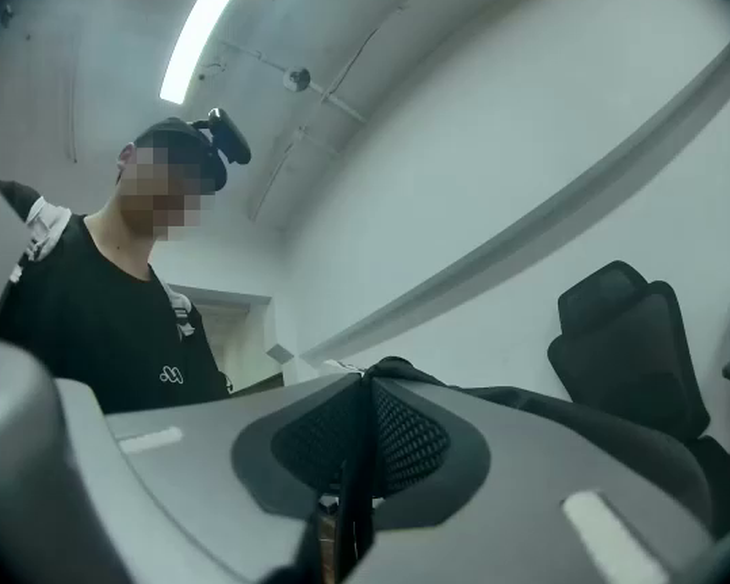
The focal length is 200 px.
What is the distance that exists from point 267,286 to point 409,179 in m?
1.863

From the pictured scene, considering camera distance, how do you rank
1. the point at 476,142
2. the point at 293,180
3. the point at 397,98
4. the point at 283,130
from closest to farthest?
the point at 476,142 → the point at 397,98 → the point at 283,130 → the point at 293,180

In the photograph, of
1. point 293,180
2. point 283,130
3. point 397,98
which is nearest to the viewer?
point 397,98

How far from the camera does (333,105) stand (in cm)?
138.8

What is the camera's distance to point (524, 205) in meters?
0.645

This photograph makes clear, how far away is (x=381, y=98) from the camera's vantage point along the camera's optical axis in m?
1.382

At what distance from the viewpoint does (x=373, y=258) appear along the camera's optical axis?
1286 mm

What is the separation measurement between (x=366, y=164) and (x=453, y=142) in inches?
29.81

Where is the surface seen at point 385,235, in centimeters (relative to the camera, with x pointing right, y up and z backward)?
(12.5, 35.1, -122.6)

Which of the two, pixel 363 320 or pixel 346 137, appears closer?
pixel 363 320

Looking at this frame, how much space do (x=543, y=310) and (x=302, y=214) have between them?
2358mm

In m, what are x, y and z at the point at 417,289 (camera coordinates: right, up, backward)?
(0.280, 0.013, -1.063)

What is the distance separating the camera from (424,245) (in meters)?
1.005

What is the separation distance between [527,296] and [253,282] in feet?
7.875

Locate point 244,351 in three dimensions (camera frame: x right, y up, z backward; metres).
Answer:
(-1.742, -0.877, -2.695)

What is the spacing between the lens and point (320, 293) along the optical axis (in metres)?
1.728

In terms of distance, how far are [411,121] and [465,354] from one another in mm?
1519

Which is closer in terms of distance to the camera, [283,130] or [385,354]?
[385,354]

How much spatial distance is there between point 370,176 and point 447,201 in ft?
2.409

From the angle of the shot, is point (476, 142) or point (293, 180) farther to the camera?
point (293, 180)

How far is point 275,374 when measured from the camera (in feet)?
6.989

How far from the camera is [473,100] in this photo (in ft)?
2.592

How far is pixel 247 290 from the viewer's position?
2068 mm
